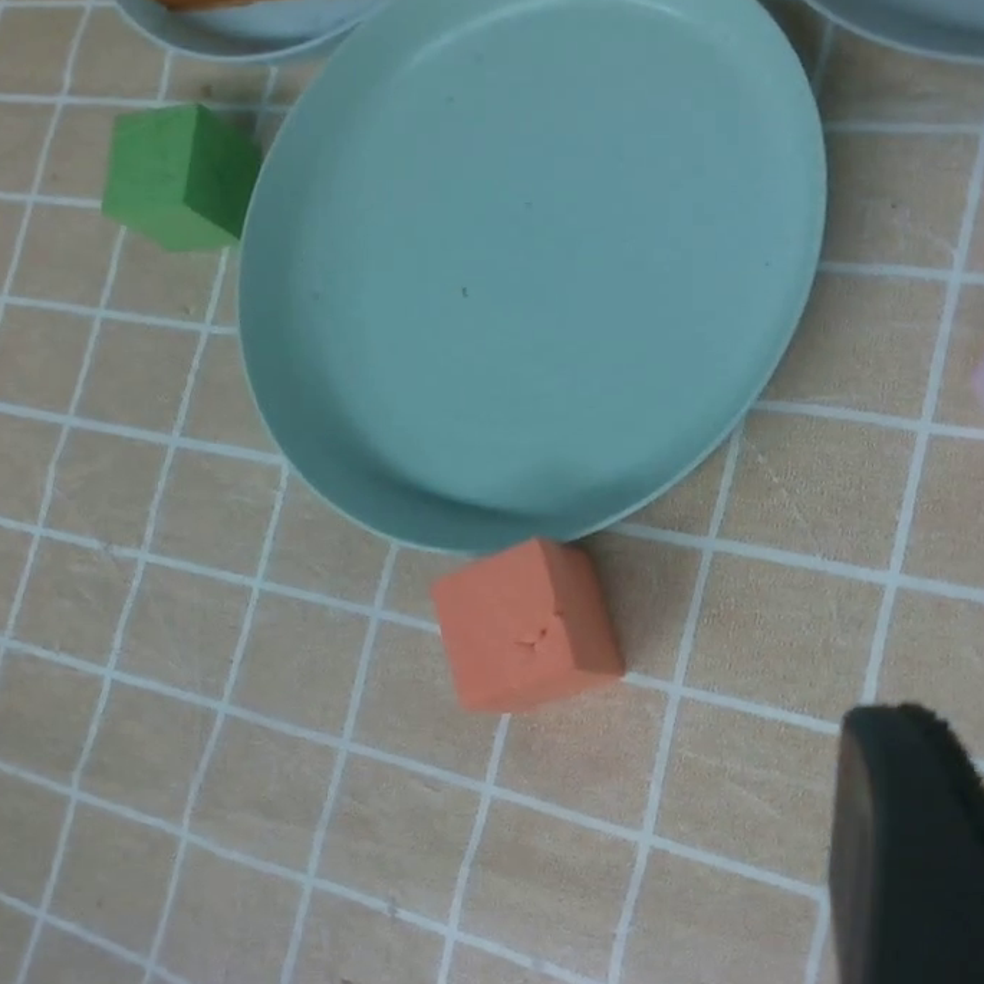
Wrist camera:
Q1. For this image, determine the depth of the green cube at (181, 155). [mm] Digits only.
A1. 429

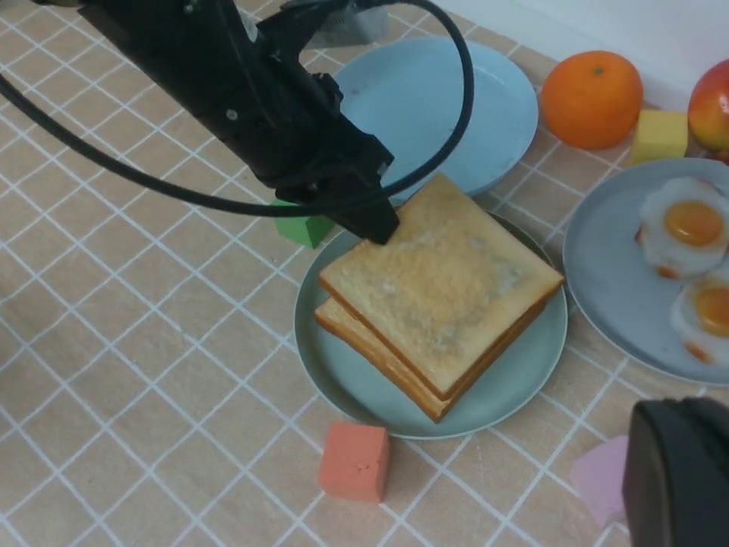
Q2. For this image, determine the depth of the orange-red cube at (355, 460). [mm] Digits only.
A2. 409

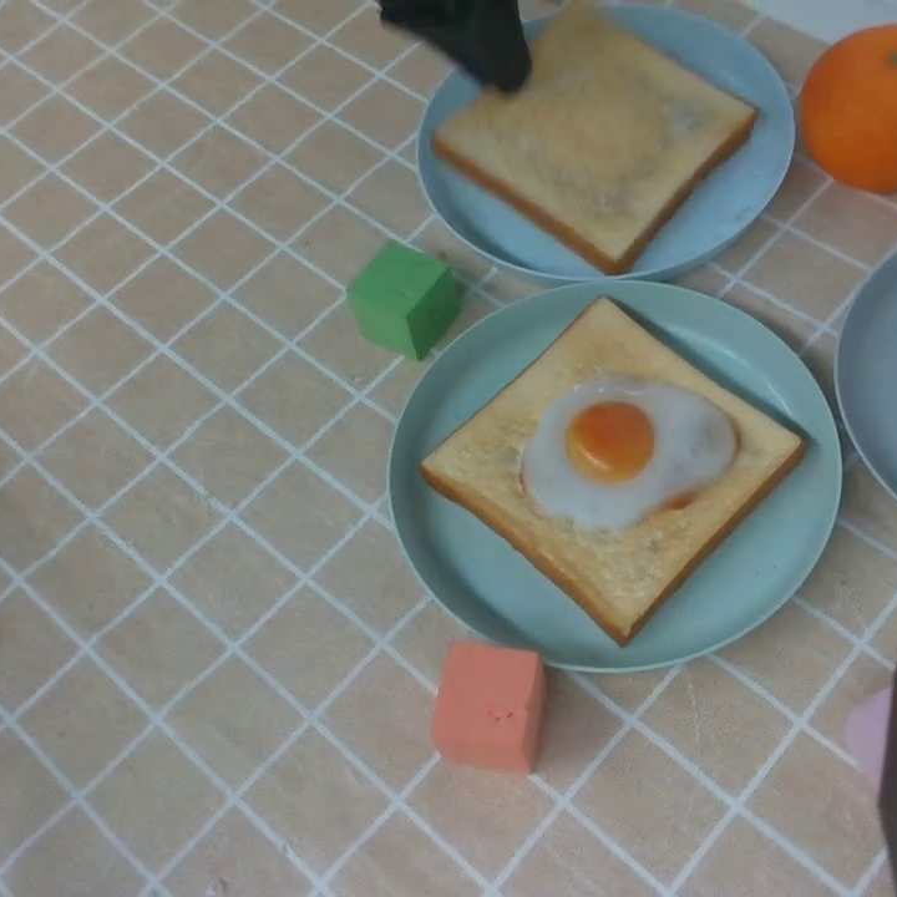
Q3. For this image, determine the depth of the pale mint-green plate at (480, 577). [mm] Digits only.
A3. 474

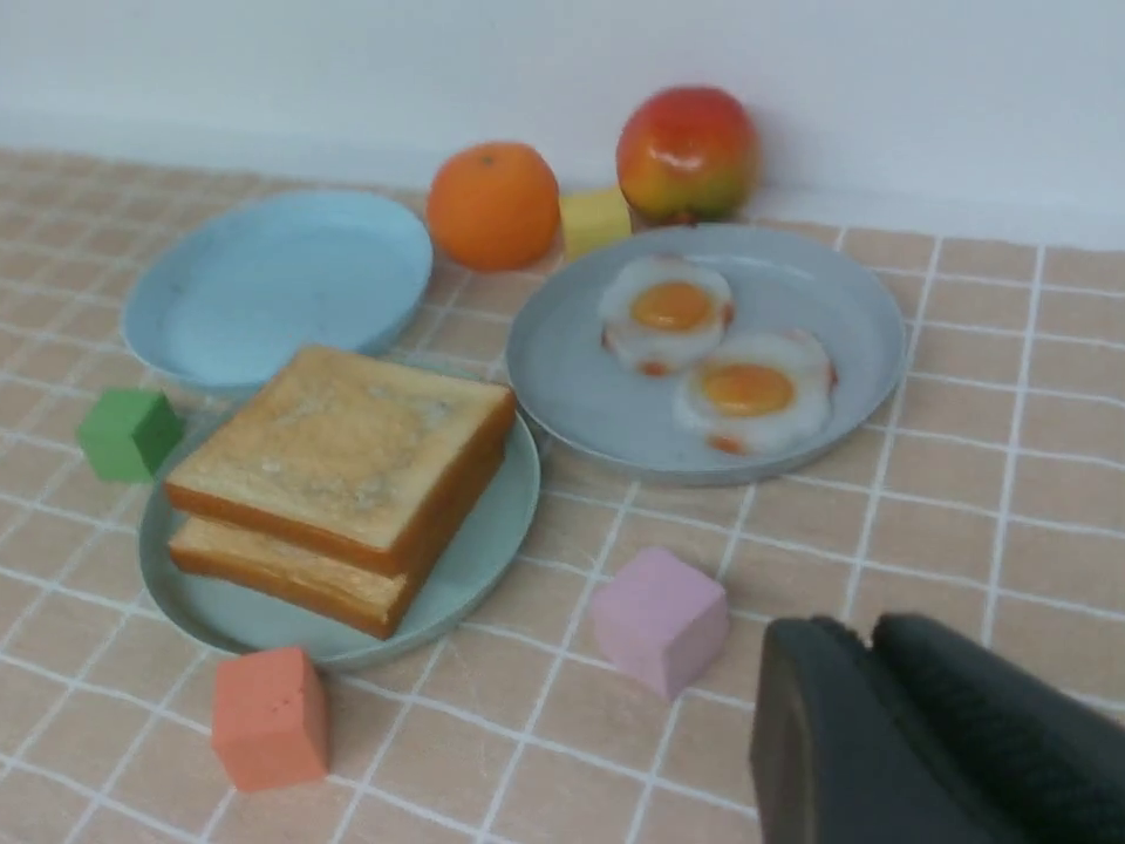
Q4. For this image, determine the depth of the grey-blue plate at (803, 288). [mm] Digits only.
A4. 555

